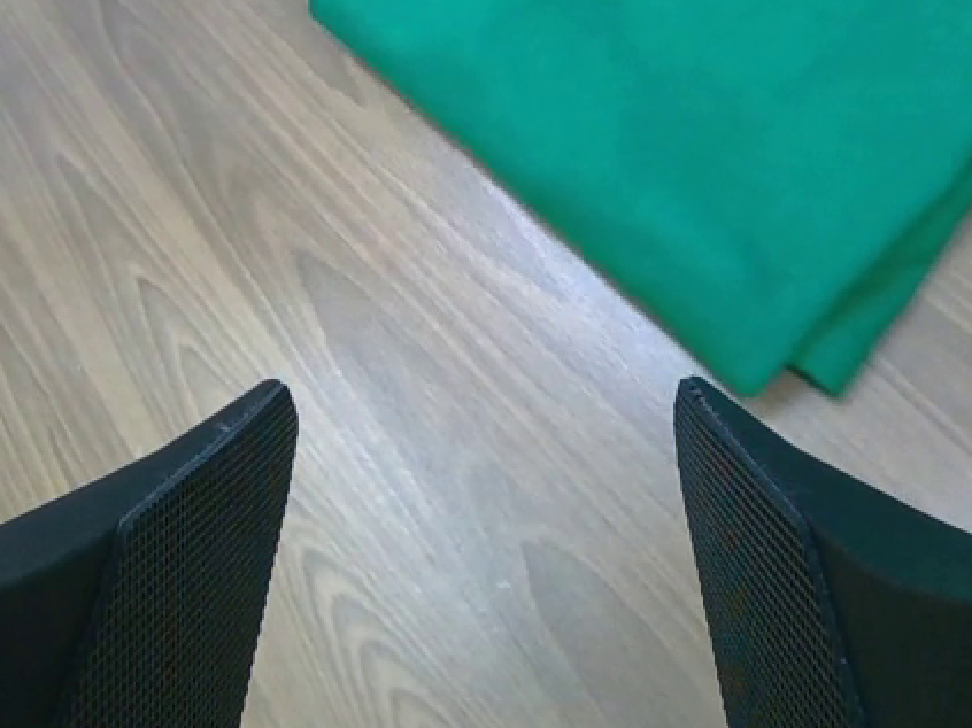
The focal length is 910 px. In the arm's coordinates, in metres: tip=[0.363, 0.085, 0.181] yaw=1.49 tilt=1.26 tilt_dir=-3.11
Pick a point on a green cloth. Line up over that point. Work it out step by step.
Green cloth: at (764, 14)
Where the gripper would land: (667, 512)
Offset right in the image ≈ 0.050 m
Offset up in the image ≈ 0.173 m
Image right, in the arm's axes = (cos(yaw), sin(yaw)) = (cos(1.49), sin(1.49)) = (0.081, 0.997)
Image up, in the arm's axes = (-sin(yaw), cos(yaw)) = (-0.997, 0.081)
Move = offset right * image right + offset up * image up = 0.050 * (0.081, 0.997) + 0.173 * (-0.997, 0.081) = (-0.168, 0.064) m
New position = tip + move = (0.363, 0.085) + (-0.168, 0.064) = (0.195, 0.149) m
Distance to move = sqrt((-0.168)^2 + 0.064^2) = 0.180 m
Lined up before moving (within 0.02 m)? 0.180 >= 0.02, so no
